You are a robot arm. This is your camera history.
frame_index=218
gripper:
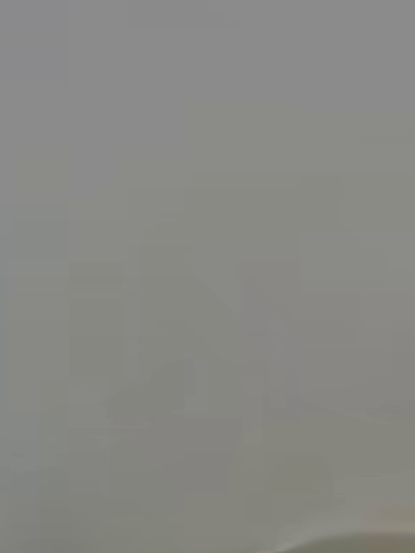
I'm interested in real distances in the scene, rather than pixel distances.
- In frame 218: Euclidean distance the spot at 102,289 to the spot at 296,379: 95 millimeters.
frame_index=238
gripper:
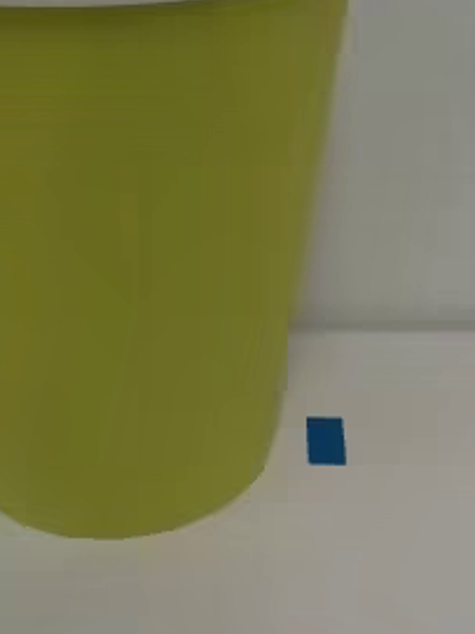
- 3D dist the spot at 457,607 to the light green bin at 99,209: 217 millimeters.
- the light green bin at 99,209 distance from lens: 303 millimeters.
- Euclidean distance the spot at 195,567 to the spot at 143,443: 62 millimeters.
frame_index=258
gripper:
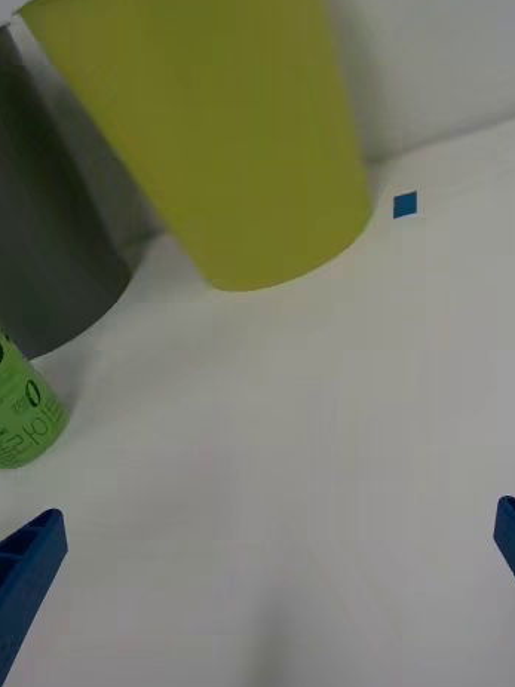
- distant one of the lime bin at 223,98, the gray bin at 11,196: The gray bin.
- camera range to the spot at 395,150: 544 millimeters.
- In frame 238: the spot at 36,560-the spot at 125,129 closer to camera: The spot at 125,129.
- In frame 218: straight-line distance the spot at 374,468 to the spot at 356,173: 134 millimeters.
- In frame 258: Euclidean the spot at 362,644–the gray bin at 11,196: 393 millimeters.
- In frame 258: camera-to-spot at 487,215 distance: 402 millimeters.
